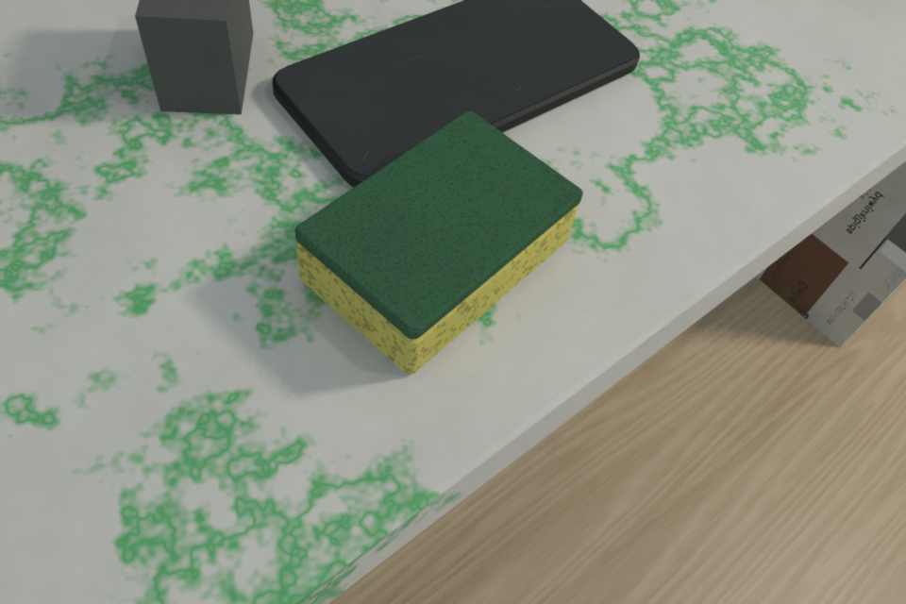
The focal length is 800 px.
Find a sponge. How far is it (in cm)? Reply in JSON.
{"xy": [436, 238], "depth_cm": 27.1}
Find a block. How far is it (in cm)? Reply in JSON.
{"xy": [197, 53], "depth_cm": 31.0}
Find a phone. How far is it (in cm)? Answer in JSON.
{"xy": [449, 76], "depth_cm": 35.0}
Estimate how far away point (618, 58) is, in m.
0.369
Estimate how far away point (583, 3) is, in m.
0.390
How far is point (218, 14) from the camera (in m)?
0.300
